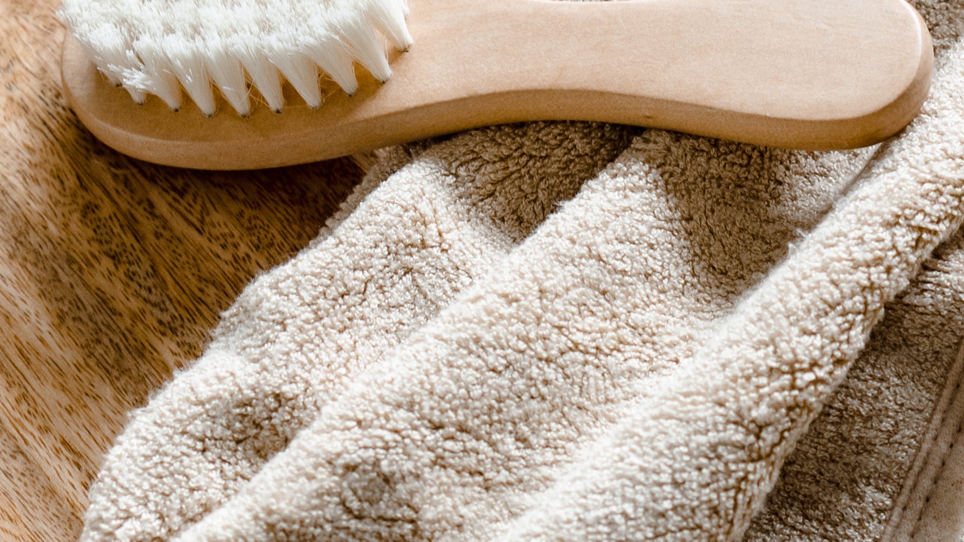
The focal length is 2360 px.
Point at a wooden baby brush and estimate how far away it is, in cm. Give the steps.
Pixel: (442, 51)
Opposite edges: (69, 35), (931, 73)
Size in pixels = sqrt((931 - 69)^2 + (73 - 35)^2) = 863 px
Real size: about 14.0 cm
Depth = focal length * real size / size in pixels = 2360 * 14.0 / 863 = 38.3 cm
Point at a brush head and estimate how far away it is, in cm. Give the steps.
Pixel: (232, 7)
Opposite edges: (61, 2), (405, 15)
Size in pixels = sqrt((405 - 61)^2 + (15 - 2)^2) = 344 px
Real size: about 5.6 cm
Depth = focal length * real size / size in pixels = 2360 * 5.6 / 344 = 38.4 cm
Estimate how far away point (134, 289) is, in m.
0.403
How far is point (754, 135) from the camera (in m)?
0.381
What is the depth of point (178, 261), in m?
0.404
